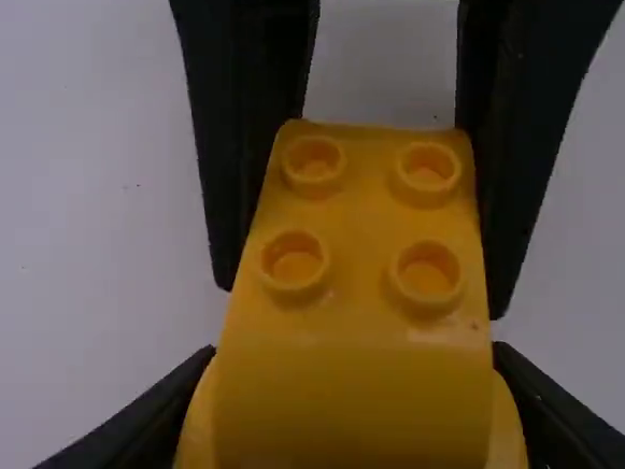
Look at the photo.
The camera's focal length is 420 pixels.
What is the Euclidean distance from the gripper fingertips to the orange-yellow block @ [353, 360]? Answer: 4.4 cm.
